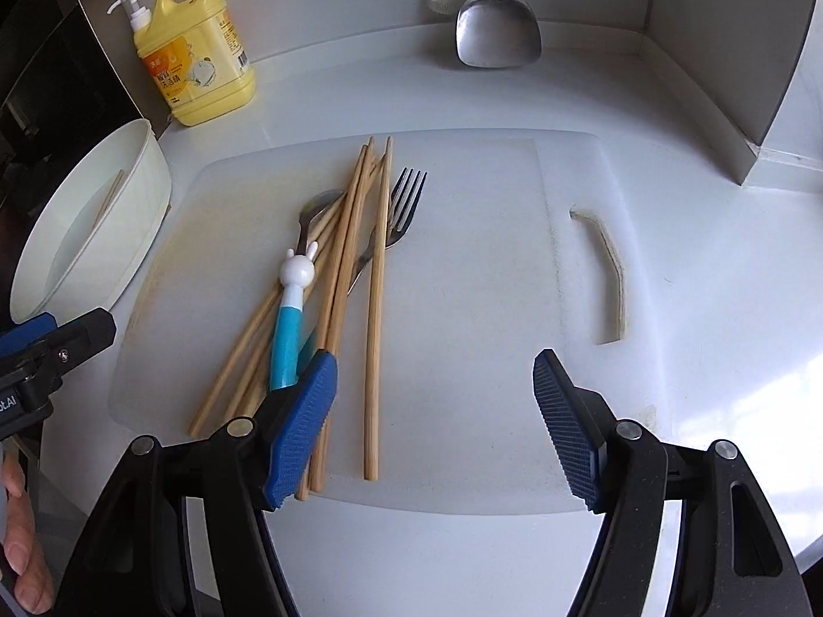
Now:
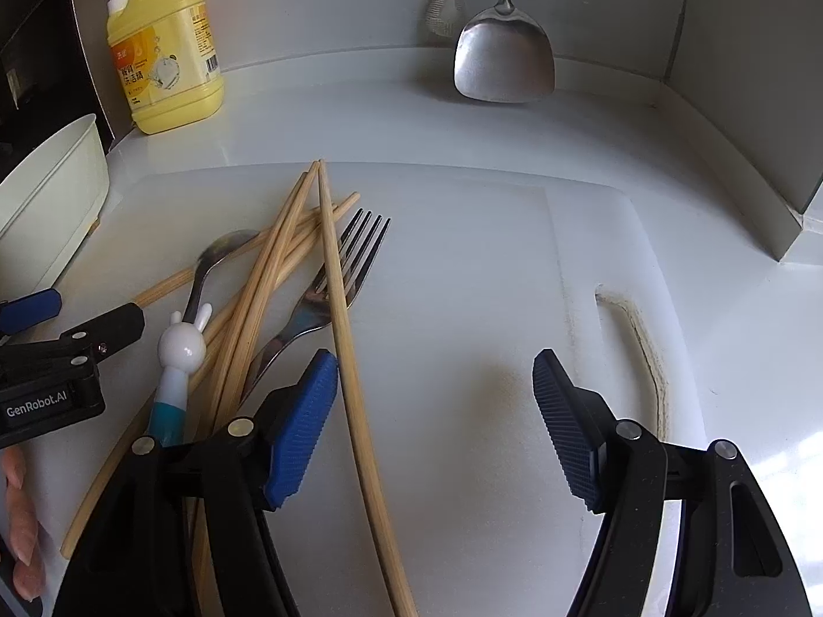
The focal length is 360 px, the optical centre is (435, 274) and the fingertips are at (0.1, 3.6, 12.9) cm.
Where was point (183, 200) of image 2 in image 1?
[256, 175]
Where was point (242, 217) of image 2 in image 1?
[316, 182]
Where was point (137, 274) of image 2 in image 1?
[234, 237]
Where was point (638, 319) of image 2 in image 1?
[603, 228]
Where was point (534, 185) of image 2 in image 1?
[525, 137]
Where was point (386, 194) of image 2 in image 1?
[415, 156]
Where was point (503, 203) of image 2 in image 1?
[503, 153]
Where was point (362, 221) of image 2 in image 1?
[407, 177]
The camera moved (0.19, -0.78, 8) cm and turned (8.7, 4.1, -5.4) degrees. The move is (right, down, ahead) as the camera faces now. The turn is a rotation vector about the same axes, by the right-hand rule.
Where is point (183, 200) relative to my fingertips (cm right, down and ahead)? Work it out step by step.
Match in image 1: (256, 175)
Lens distortion: too large to triangulate
Estimated depth ≈ 20.2 cm
Right of the camera ≈ -17.7 cm
Down from the camera ≈ -5.2 cm
Offset = (right, down, depth) - fingertips = (-17.7, -5.2, 20.2) - (0.1, 3.6, 12.9) = (-17.8, -8.8, 7.3) cm
Between the fingers? no
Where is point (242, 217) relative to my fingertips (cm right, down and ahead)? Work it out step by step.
Match in image 1: (316, 182)
Lens distortion: too large to triangulate
Estimated depth ≈ 18.6 cm
Right of the camera ≈ -11.3 cm
Down from the camera ≈ -3.4 cm
Offset = (right, down, depth) - fingertips = (-11.3, -3.4, 18.6) - (0.1, 3.6, 12.9) = (-11.4, -7.0, 5.7) cm
Between the fingers? no
